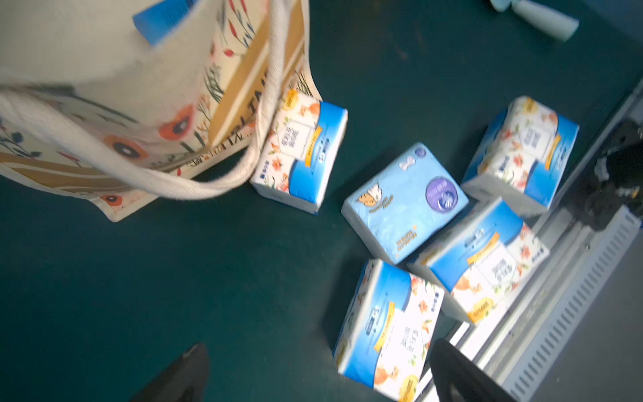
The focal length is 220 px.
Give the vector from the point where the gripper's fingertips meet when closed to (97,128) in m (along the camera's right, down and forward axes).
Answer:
(-0.130, -0.097, 0.037)

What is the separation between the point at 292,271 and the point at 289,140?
170 mm

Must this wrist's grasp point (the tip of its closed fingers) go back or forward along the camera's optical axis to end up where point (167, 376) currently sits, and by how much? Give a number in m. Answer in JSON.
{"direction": "back", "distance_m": 0.023}

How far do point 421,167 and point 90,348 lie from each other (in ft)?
1.615

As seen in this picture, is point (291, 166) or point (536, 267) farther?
point (536, 267)

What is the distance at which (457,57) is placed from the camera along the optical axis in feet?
1.317

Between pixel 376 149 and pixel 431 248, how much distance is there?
16.4 centimetres

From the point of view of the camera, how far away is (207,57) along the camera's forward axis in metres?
0.158

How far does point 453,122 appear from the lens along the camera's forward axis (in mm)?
380

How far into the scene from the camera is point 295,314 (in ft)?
1.041

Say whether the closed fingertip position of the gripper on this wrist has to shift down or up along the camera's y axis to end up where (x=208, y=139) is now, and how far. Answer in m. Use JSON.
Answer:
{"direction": "up", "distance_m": 0.111}

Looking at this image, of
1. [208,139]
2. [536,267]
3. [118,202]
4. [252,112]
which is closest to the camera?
[208,139]

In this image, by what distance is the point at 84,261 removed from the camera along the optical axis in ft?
1.024

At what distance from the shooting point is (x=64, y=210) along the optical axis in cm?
32.1

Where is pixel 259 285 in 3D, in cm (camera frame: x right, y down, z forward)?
(-8.3, 9.8, 32.0)

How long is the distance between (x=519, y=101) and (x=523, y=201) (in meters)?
0.136

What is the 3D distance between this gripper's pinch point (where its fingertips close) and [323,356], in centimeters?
25.5

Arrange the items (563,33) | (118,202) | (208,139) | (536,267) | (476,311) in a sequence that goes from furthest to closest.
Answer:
(563,33) > (536,267) > (118,202) > (476,311) > (208,139)

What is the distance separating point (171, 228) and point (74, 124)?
0.243 m

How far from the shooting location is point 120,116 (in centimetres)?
13.2

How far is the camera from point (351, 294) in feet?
1.071

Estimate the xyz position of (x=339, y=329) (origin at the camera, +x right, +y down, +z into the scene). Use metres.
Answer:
(0.030, 0.155, 0.318)

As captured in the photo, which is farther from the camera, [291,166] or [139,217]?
[139,217]

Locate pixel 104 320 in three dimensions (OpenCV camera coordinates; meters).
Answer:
(-0.288, 0.137, 0.302)

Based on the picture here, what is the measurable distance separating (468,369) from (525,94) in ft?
1.682

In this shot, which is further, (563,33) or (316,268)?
(563,33)

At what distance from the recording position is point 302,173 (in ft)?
0.908
